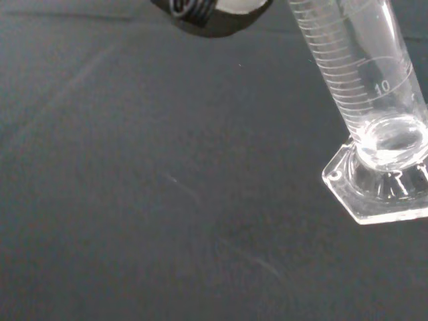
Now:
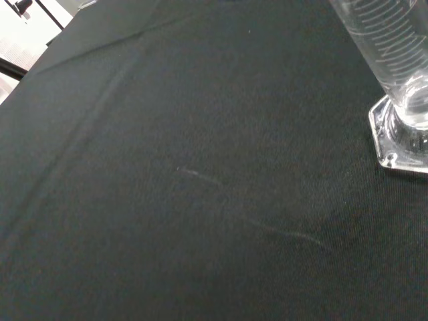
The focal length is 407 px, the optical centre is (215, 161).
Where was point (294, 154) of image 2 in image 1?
[263, 190]
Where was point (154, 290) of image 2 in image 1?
[127, 273]
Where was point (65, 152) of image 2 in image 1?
[36, 116]
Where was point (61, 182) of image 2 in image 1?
[30, 146]
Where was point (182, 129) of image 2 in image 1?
[166, 135]
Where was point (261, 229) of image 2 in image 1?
[228, 245]
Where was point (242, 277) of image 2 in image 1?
[208, 280]
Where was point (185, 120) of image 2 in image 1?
[169, 127]
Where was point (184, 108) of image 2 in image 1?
[169, 115]
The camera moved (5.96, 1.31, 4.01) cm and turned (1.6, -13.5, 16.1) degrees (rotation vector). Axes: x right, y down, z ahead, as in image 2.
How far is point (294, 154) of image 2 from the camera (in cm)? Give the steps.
Match in image 1: (263, 190)
Lens distortion: small
Corrected for the turn = (263, 190) rotated by (-1.6, 13.5, -16.1) degrees = (372, 174)
Disparity in x = 372 − 294 = 78 px
Pixels from centre = 372 − 215 = 157 px
Depth = (focal length × move right − pixels from centre × move ahead) ÷ disparity = (407 × 5.96 − 157 × 4.01) ÷ 78 = (2425.72 − 629.57) ÷ 78 = 1796.15 ÷ 78 = 23.0 cm
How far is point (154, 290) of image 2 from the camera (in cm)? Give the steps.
Match in image 1: (127, 273)
Lens distortion: small
Corrected for the turn = (127, 273) rotated by (-1.6, 13.5, -16.1) degrees = (258, 290)
Disparity in x = 258 − 154 = 104 px
Pixels from centre = 258 − 215 = 43 px
Depth = (focal length × move right − pixels from centre × move ahead) ÷ disparity = (407 × 5.96 − 43 × 4.01) ÷ 104 = (2425.72 − 172.43) ÷ 104 = 2253.29 ÷ 104 = 21.7 cm
